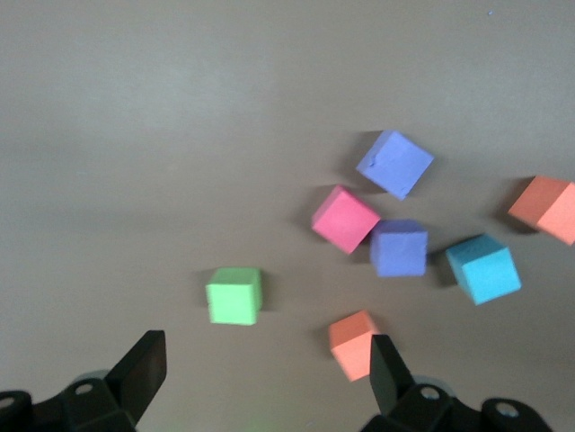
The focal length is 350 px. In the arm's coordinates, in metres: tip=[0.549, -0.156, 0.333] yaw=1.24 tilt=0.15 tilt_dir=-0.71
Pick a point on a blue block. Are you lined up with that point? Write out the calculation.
Blue block: pixel (393, 164)
Where the gripper would land: (296, 208)
Error right in the picture: about 0.119 m
Error up in the picture: about 0.065 m
Picture right, in the arm's axes = (cos(yaw), sin(yaw)) = (cos(1.24), sin(1.24)) = (0.325, 0.946)
Picture up, in the arm's axes = (-sin(yaw), cos(yaw)) = (-0.946, 0.325)
Move = error right * picture right + error up * picture up = 0.119 * (0.325, 0.946) + 0.065 * (-0.946, 0.325) = (-0.023, 0.134) m
Target = tip + move = (0.549, -0.156) + (-0.023, 0.134) = (0.526, -0.022) m
Length of the move = sqrt((-0.023)^2 + 0.134^2) = 0.136 m
Lined up (within 0.02 m)? 0.136 >= 0.02, so no
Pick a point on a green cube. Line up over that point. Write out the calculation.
Green cube: pixel (234, 287)
Where the gripper would land: (296, 208)
Error right in the picture: about -0.083 m
Error up in the picture: about -0.097 m
Picture right, in the arm's axes = (cos(yaw), sin(yaw)) = (cos(1.24), sin(1.24)) = (0.325, 0.946)
Picture up, in the arm's axes = (-sin(yaw), cos(yaw)) = (-0.946, 0.325)
Move = error right * picture right + error up * picture up = -0.083 * (0.325, 0.946) + (-0.097) * (-0.946, 0.325) = (0.065, -0.110) m
Target = tip + move = (0.549, -0.156) + (0.065, -0.110) = (0.614, -0.266) m
Length of the move = sqrt(0.065^2 + (-0.110)^2) = 0.128 m
Lined up before moving (within 0.02 m)? 0.128 >= 0.02, so no
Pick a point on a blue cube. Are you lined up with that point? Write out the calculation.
Blue cube: pixel (398, 252)
Where the gripper would land: (296, 208)
Error right in the picture: about 0.131 m
Error up in the picture: about -0.045 m
Picture right, in the arm's axes = (cos(yaw), sin(yaw)) = (cos(1.24), sin(1.24)) = (0.325, 0.946)
Picture up, in the arm's axes = (-sin(yaw), cos(yaw)) = (-0.946, 0.325)
Move = error right * picture right + error up * picture up = 0.131 * (0.325, 0.946) + (-0.045) * (-0.946, 0.325) = (0.085, 0.109) m
Target = tip + move = (0.549, -0.156) + (0.085, 0.109) = (0.634, -0.047) m
Length of the move = sqrt(0.085^2 + 0.109^2) = 0.138 m
Lined up (within 0.02 m)? 0.138 >= 0.02, so no
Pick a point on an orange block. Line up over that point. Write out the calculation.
Orange block: pixel (350, 333)
Where the gripper would land: (296, 208)
Error right in the picture: about 0.077 m
Error up in the picture: about -0.175 m
Picture right, in the arm's axes = (cos(yaw), sin(yaw)) = (cos(1.24), sin(1.24)) = (0.325, 0.946)
Picture up, in the arm's axes = (-sin(yaw), cos(yaw)) = (-0.946, 0.325)
Move = error right * picture right + error up * picture up = 0.077 * (0.325, 0.946) + (-0.175) * (-0.946, 0.325) = (0.191, 0.016) m
Target = tip + move = (0.549, -0.156) + (0.191, 0.016) = (0.740, -0.140) m
Length of the move = sqrt(0.191^2 + 0.016^2) = 0.192 m
Lined up before moving (within 0.02 m)? 0.192 >= 0.02, so no
